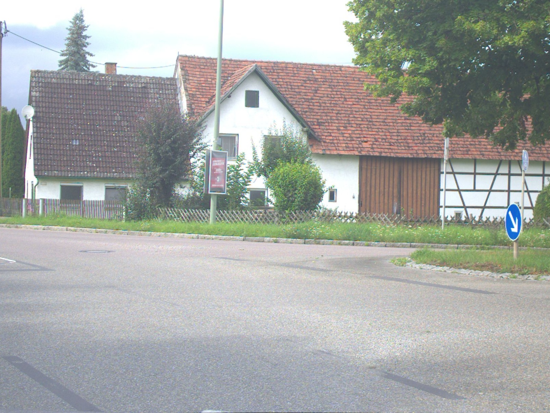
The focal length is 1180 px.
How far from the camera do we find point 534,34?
59.8 ft

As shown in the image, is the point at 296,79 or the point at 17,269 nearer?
the point at 17,269

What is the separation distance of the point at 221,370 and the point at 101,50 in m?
68.8

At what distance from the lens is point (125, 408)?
7.93 metres

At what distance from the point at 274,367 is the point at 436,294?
6405mm

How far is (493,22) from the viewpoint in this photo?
59.6 ft

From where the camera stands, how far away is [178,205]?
4153cm

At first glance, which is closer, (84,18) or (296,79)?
(296,79)

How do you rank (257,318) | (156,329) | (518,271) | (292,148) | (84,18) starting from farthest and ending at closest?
1. (84,18)
2. (292,148)
3. (518,271)
4. (257,318)
5. (156,329)

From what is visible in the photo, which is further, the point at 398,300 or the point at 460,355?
the point at 398,300

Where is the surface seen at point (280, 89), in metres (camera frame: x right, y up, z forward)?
(0.26, 5.61, 57.16)

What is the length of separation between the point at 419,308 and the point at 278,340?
125 inches

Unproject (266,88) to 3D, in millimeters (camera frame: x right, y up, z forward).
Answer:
(-407, 5679, 56950)

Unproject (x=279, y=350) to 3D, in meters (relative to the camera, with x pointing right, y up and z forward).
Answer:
(0.04, -1.27, 10.49)

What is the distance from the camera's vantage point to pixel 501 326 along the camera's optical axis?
1228cm

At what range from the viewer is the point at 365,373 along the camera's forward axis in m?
9.29

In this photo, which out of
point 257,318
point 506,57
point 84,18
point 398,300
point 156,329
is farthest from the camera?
point 84,18

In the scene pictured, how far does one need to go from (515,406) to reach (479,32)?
1117 centimetres

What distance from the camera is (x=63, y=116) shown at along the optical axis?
5648 centimetres

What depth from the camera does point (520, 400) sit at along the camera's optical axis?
27.2 feet

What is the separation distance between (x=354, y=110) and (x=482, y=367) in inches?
1991

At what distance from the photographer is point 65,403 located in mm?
8123

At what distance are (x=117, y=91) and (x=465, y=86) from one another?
38076mm
